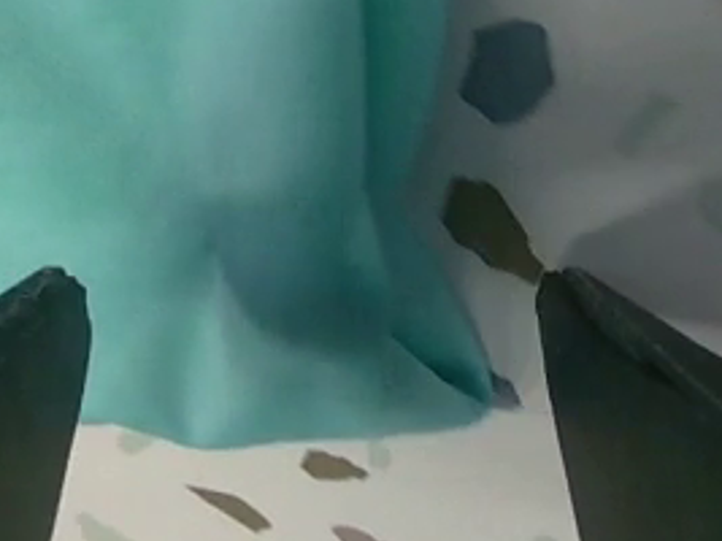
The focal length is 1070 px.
[request] What distance separates the surface at (60, 28) from the camera, in cm? Tell me briefly.
[reply] Somewhere near 14cm.
[request] Tell me if the surface at (685, 315) is nearer to the camera than 30cm.
[reply] yes
[request] From the camera's point of view, how much farther is the surface at (639, 225) than the surface at (17, 369), in cm? Tell me briefly.
[reply] 3cm behind.
[request] Estimate how far the surface at (60, 28) lies from the surface at (639, 225) in the physical scene. Measure in cm. Tell me briefly.
[reply] 8cm or so.
[request] If I'm looking through this camera, how far away is the surface at (455, 480), in cm? Tell me briefly.
[reply] It's 19cm away.
[request] Say how much deeper the surface at (485, 507) sits than the surface at (623, 109). Measure in cm. Tell me briefly.
[reply] That's about 6cm.
